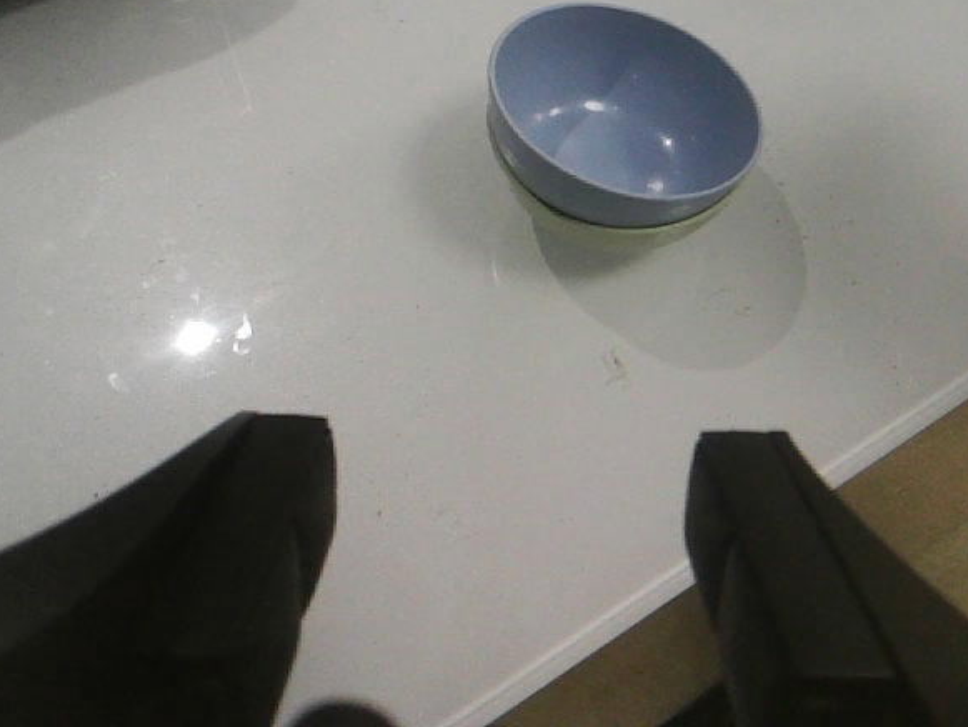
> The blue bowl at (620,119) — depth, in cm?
44.7cm.
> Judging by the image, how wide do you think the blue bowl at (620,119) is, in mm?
132mm.
